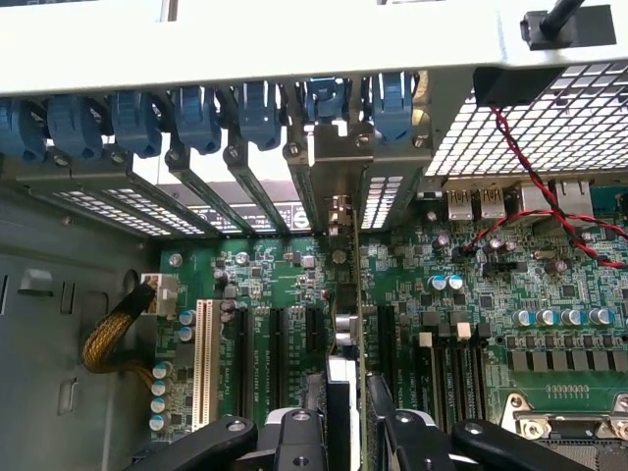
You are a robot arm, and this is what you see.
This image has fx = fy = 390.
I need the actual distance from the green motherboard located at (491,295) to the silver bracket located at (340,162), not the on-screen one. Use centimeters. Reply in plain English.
Going straight from the green motherboard located at (491,295) to the silver bracket located at (340,162) covers 14.2 centimetres.
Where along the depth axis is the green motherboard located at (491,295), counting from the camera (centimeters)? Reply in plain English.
From the viewpoint of this photo, the green motherboard located at (491,295) is 21.9 centimetres away.
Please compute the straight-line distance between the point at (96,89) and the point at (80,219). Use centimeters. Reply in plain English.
The actual distance between the point at (96,89) and the point at (80,219) is close to 10.5 centimetres.
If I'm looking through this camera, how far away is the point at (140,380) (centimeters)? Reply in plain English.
The image puts the point at (140,380) at a depth of 22.2 centimetres.
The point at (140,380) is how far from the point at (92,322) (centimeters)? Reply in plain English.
As the crow flies, the point at (92,322) to the point at (140,380) is 5.5 centimetres.
